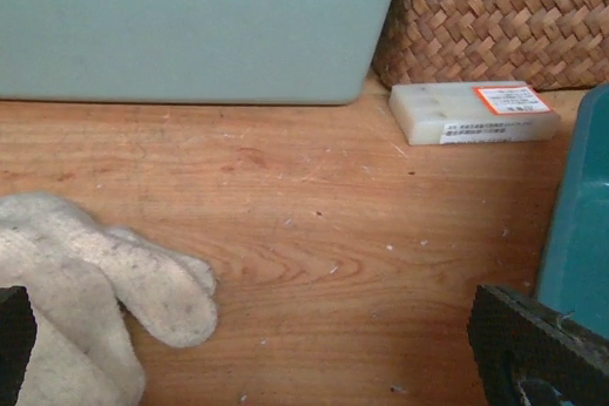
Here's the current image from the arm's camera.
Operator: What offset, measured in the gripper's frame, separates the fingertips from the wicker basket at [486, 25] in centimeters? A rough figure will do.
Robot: right 15 cm, up 2 cm and forward 23 cm
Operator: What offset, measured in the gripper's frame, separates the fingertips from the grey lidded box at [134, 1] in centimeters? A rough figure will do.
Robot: left 7 cm, up 3 cm and forward 21 cm
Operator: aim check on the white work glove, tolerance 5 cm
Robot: no
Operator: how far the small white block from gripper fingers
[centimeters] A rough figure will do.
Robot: 25 cm
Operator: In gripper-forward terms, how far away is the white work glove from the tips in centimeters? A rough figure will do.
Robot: 6 cm
